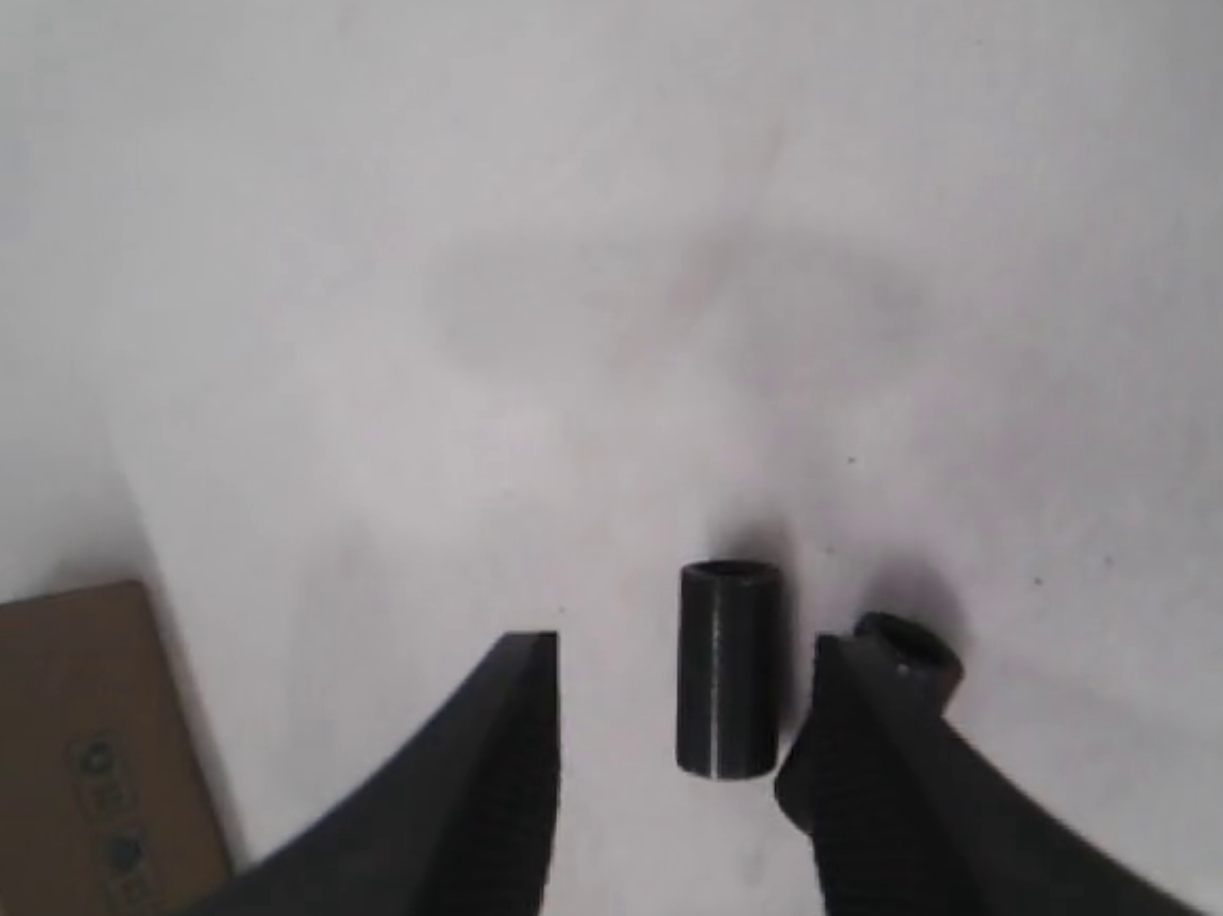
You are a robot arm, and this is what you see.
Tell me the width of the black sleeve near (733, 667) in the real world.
21 mm

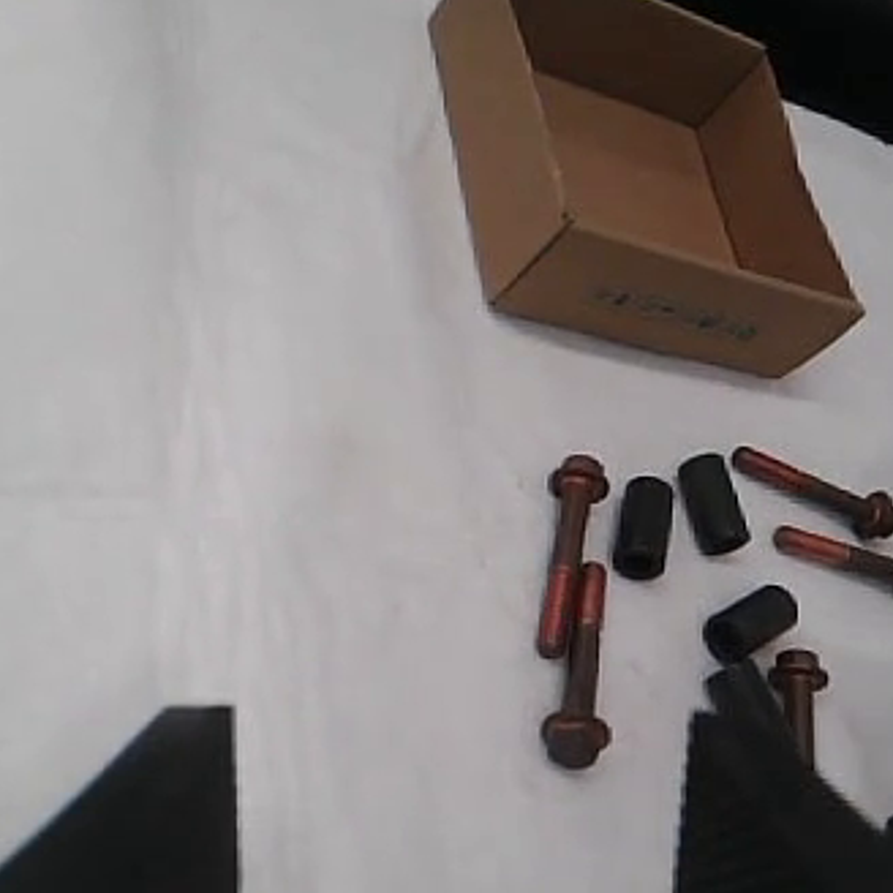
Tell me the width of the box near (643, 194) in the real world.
172 mm

